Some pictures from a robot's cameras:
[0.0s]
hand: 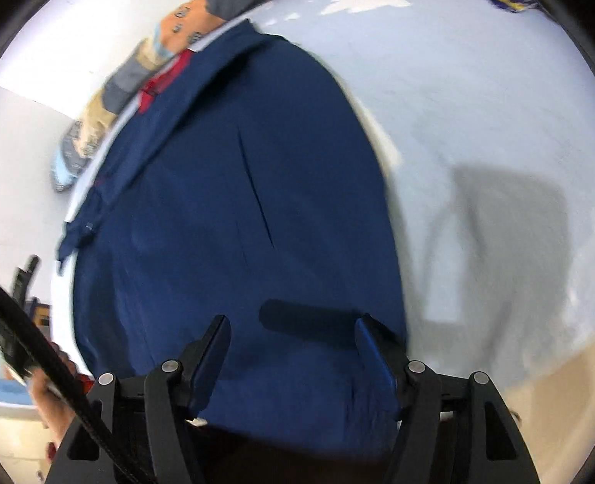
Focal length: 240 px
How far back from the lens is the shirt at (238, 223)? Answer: about 15.6 cm
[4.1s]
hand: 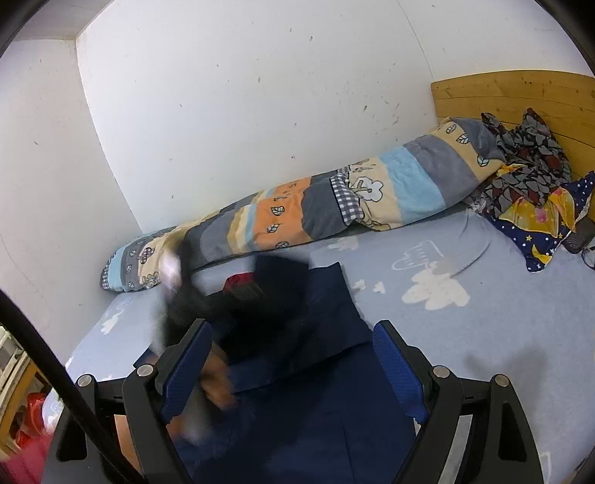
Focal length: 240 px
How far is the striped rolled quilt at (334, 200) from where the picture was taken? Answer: about 62.8 cm
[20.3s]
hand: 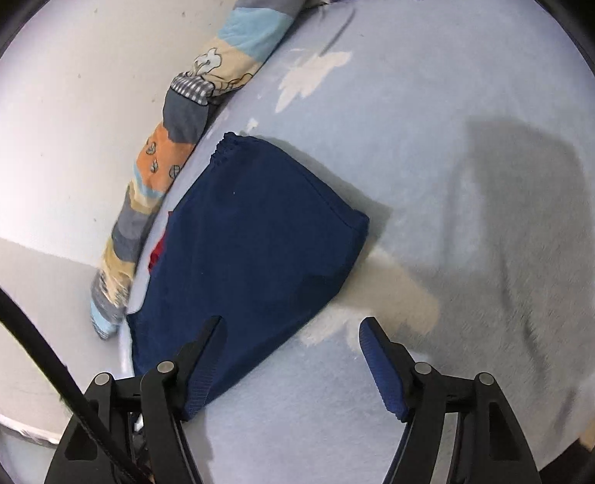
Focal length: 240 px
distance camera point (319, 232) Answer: about 13.6 cm
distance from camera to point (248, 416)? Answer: about 14.5 cm
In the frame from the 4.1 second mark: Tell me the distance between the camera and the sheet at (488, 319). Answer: about 26.8 cm
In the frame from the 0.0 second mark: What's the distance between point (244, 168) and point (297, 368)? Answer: about 14.0 cm
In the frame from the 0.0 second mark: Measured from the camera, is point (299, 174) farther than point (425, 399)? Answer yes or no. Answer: yes
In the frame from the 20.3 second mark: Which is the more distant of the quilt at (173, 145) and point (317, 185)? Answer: the quilt at (173, 145)
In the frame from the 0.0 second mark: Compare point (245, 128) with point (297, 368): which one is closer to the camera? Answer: point (297, 368)
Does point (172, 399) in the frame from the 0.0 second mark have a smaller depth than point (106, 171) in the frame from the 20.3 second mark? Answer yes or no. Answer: yes
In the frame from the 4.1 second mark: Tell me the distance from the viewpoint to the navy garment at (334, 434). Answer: about 21.4 cm
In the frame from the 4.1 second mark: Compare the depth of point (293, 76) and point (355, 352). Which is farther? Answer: point (293, 76)
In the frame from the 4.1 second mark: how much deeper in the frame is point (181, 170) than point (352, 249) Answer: about 54.5 cm
